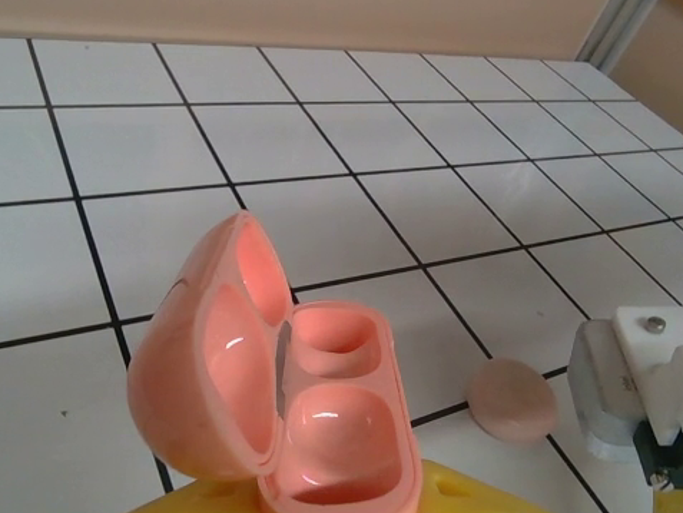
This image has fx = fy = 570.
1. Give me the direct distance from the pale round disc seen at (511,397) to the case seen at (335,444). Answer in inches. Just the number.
9.6
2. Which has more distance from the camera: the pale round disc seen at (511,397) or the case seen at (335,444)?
pale round disc
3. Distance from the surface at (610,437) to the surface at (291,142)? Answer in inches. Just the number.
13.3
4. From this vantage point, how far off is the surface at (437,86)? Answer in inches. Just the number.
23.8
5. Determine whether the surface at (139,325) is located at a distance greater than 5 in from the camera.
Yes.
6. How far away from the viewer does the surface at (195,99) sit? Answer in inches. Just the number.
17.8
